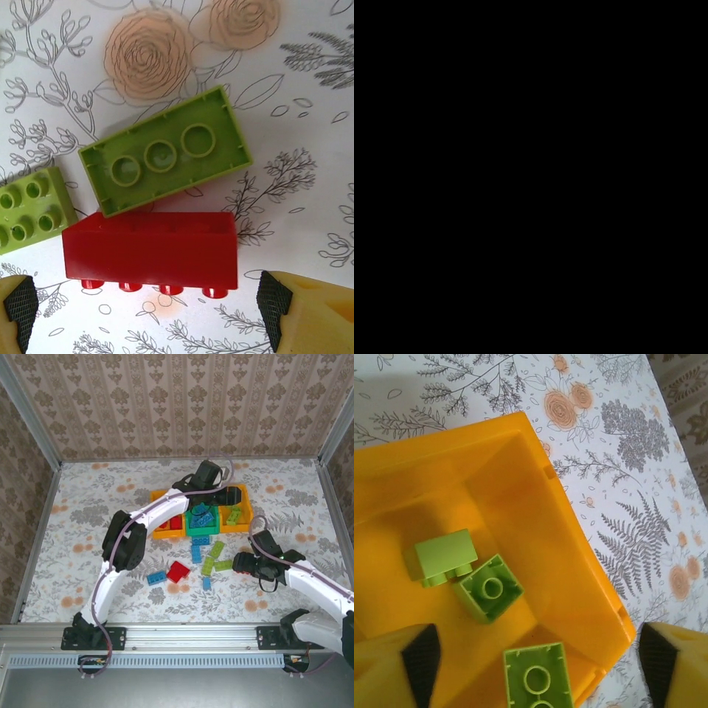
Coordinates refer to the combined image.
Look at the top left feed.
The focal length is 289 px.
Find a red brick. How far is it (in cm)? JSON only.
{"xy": [153, 251], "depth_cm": 10.0}
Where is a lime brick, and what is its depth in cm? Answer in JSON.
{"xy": [164, 150], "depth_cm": 11.7}
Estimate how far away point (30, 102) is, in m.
0.141
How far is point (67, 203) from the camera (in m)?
0.138
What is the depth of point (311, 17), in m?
0.107
